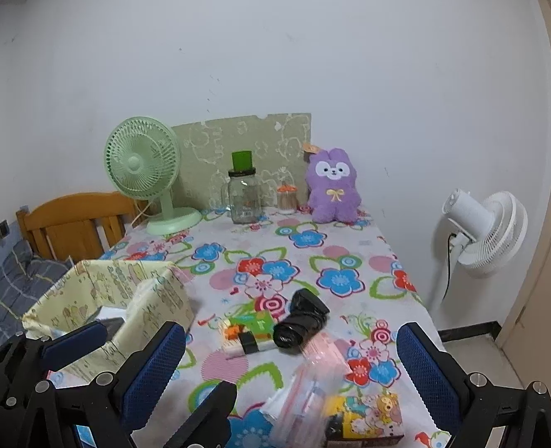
What distance is the black rolled bag seen at x=299, y=324 from the camera at? (Unit: centimeters) Digits only.
26.3
Who's closer to the camera, the sushi-like toy seen at x=247, y=337 or the point at x=485, y=293?
sushi-like toy seen at x=247, y=337
How far away does the purple plush bunny seen at x=334, y=187 sit from the point where this was shot? (Unit: centimeters) Digits only.
63.6
Is the colourful small box seen at x=367, y=422 nearer the camera than the point at x=491, y=202 is?
Yes
Tell me the distance from the viewpoint to the point at x=167, y=239. (Unit: centimeters) Digits only.
62.5
Please report the distance between the lens and the point at x=360, y=35. (Unit: centimeters) Digits only.
57.6
what depth is the point at x=407, y=251 at
(Unit: centimeters) Digits only.
81.5
Say the depth of the point at x=285, y=203. (Unit: centimeters) Digits only.
71.0
